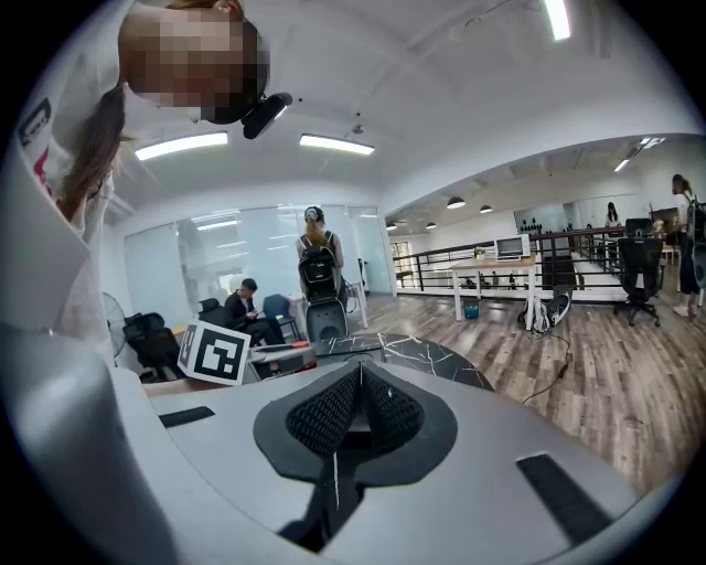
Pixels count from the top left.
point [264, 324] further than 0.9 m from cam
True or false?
true
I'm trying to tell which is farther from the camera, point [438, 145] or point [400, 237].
point [400, 237]
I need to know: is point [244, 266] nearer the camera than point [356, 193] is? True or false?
true
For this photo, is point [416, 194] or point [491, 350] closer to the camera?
point [491, 350]
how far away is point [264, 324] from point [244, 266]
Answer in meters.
approximately 1.26 m
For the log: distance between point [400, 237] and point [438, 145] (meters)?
approximately 3.31 m
